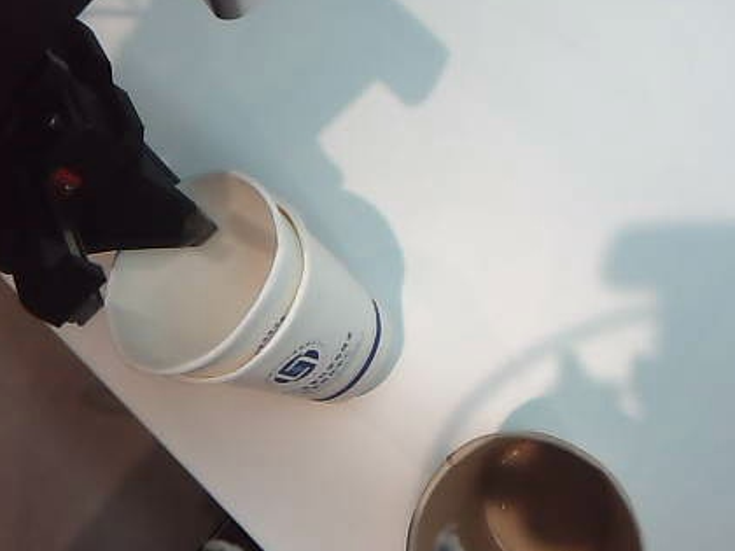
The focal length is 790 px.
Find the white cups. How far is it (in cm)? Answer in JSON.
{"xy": [291, 322], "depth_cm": 26.3}
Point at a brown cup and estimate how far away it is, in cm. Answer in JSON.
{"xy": [536, 541], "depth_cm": 32.8}
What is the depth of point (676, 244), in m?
0.34
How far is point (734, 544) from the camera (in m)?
0.32
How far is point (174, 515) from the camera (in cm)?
117.3
